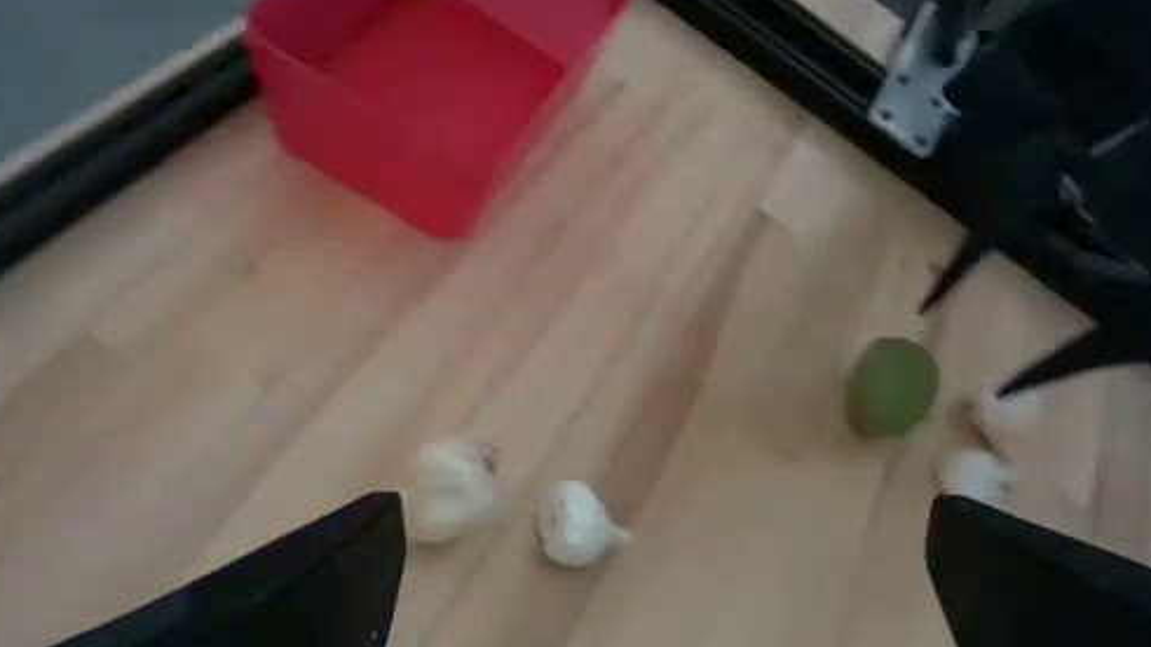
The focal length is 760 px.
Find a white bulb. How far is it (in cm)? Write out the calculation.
Pixel: (976, 477)
Edge pixels: (940, 466), (1010, 483)
Span in the image = sqrt((1010 - 940)^2 + (483 - 466)^2) = 72 px
Physical span: about 3.8 cm
Distance = focal length * physical span / span in the image = 760 * 3.8 / 72 = 40.1 cm
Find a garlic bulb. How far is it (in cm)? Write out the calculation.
Pixel: (582, 535)
Edge pixels: (548, 499), (598, 558)
Span in the image = sqrt((598 - 548)^2 + (558 - 499)^2) = 77 px
Physical span: about 3.3 cm
Distance = focal length * physical span / span in the image = 760 * 3.3 / 77 = 32.6 cm
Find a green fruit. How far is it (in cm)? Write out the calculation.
Pixel: (894, 376)
Edge pixels: (891, 338), (891, 434)
Span in the image = 434 - 338 = 96 px
Physical span: about 5.2 cm
Distance = focal length * physical span / span in the image = 760 * 5.2 / 96 = 41.2 cm
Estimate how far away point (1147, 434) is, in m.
0.521
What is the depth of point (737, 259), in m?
0.452
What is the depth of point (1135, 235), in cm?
29.5
